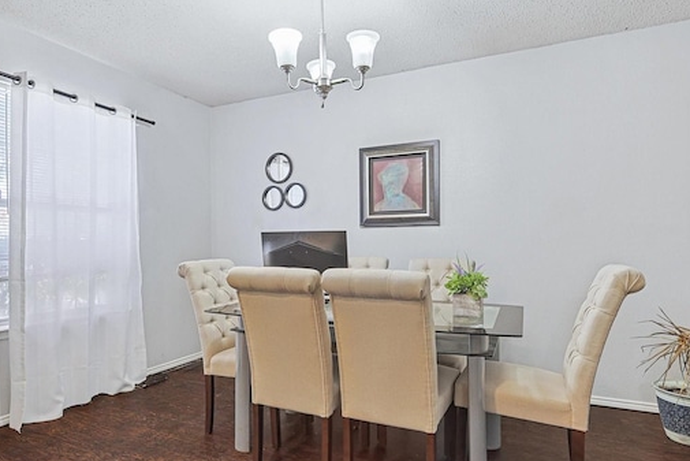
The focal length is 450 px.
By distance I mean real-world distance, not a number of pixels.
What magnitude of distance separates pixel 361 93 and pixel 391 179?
0.80 m

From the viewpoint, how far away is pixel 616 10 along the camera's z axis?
2.75 metres

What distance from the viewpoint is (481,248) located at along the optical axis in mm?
3416

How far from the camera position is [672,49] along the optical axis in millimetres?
2948

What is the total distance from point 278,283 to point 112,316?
80.7 inches

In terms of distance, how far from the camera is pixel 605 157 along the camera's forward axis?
309 cm

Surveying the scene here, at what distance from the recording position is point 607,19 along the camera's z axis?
2.88 meters

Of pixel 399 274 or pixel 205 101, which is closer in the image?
pixel 399 274

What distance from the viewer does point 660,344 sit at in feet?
9.74

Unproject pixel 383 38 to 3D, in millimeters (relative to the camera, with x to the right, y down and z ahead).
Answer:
(254, -1288, 3081)

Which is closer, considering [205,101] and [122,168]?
[122,168]

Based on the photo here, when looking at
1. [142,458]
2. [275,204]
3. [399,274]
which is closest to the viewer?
[399,274]

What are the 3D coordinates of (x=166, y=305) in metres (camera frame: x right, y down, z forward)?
(-1.60, 0.67, 3.96)

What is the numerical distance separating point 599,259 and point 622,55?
4.44 ft

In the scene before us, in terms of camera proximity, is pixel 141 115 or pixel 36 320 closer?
pixel 36 320

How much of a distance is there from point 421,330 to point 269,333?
69 centimetres

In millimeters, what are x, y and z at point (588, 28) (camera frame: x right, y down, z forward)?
(1564, -1301, 2988)

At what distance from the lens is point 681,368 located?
2.84 metres

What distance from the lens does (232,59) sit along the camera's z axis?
11.1 feet

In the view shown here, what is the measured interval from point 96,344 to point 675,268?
3.95 meters

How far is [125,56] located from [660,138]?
3.72 m

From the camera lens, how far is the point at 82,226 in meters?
3.10

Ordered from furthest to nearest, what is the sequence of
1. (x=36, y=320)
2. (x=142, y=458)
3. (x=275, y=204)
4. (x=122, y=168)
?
(x=275, y=204)
(x=122, y=168)
(x=36, y=320)
(x=142, y=458)
